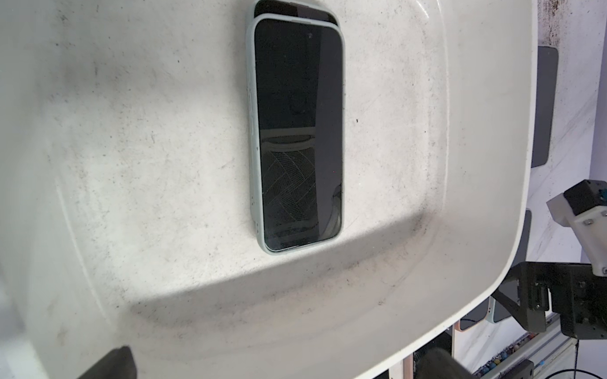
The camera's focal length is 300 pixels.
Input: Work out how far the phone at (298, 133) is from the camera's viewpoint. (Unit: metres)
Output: 0.218 metres.
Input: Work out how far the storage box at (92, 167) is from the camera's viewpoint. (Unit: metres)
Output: 0.165 metres.
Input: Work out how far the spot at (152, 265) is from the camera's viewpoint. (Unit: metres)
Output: 0.187 metres.
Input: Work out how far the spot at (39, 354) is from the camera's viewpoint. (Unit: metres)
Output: 0.100 metres.
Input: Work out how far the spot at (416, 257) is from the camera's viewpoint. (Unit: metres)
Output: 0.311 metres.
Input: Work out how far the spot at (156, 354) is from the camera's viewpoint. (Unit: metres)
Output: 0.180 metres.
